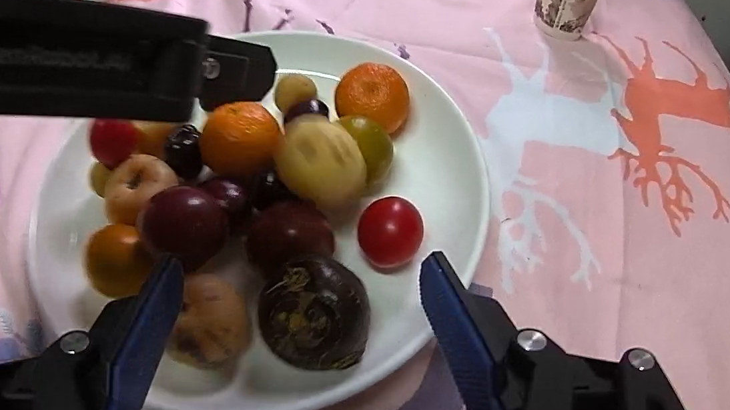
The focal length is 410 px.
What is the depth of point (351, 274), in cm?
15.4
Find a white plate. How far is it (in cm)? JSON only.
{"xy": [437, 171], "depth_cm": 21.8}
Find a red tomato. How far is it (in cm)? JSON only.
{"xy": [389, 225], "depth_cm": 18.0}
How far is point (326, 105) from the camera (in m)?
0.25
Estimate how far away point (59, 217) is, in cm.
21.4
